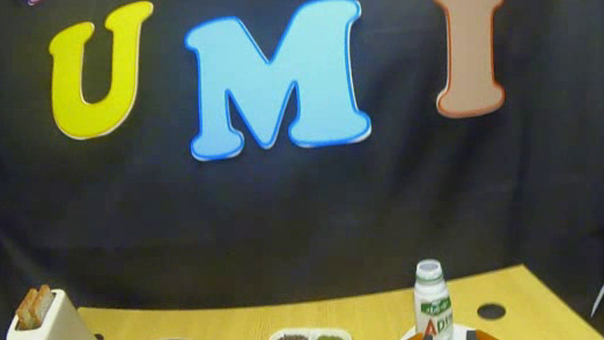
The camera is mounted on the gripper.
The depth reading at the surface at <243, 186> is 68.4 centimeters.
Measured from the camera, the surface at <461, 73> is 62.0 centimeters away.
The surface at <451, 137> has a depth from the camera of 65.4 centimeters.
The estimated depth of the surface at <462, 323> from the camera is 59.5 centimeters.
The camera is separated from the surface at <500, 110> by 63.7 centimeters.
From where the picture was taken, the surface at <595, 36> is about 52.6 centimeters away.
